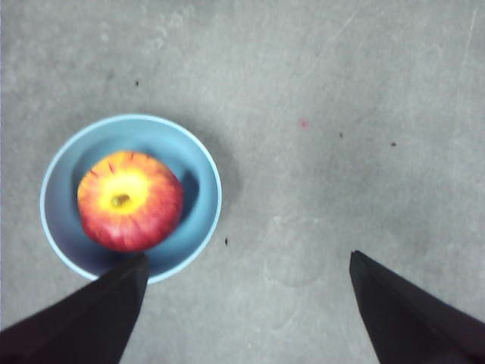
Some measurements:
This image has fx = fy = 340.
As viewed by the camera, the bowl at pixel x=198, y=162 sits, relative to the gripper fingers, on the left.
For it to be horizontally centred in the picture, the apple at pixel x=131, y=199 would have to travel to the right.
